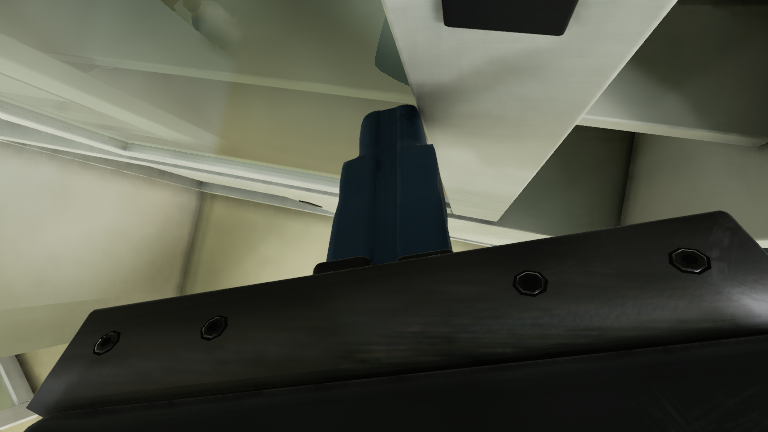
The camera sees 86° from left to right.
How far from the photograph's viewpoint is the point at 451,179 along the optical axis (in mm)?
252

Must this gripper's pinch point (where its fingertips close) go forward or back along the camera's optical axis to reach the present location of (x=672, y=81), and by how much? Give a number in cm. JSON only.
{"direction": "forward", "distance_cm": 8.7}

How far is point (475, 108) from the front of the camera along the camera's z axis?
12.5cm

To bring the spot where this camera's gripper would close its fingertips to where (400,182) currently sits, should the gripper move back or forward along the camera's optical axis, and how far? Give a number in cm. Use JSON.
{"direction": "back", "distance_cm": 4.3}

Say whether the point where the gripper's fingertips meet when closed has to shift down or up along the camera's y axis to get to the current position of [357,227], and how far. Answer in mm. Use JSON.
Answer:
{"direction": "down", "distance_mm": 33}

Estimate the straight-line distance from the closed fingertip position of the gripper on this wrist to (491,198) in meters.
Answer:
0.17

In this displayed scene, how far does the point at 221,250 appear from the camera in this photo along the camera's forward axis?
4.262 ft

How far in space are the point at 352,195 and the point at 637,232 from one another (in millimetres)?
67

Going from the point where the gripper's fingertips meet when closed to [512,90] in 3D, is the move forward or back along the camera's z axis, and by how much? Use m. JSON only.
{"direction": "back", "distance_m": 0.043}

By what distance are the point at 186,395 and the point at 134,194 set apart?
118.7 cm

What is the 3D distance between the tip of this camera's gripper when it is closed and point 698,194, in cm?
26.2

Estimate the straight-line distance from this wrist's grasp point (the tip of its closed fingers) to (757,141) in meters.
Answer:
0.22

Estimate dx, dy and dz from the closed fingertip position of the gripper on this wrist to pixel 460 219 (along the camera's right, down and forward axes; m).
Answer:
(0.083, 0.034, 0.321)

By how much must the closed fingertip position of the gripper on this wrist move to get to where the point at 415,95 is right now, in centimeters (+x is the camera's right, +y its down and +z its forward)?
(0.5, -0.6, -2.5)

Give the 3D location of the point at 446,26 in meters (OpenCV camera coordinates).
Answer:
(0.013, -0.038, 0.083)

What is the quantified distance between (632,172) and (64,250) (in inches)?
42.83

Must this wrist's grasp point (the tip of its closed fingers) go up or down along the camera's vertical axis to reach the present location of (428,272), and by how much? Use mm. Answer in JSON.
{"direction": "down", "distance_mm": 39}

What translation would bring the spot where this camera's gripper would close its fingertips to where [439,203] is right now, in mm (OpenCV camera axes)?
(9, 27, -52)

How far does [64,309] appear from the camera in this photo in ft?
3.08

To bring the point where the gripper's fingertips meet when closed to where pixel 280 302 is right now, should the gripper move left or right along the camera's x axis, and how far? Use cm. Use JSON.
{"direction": "left", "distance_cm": 2.1}
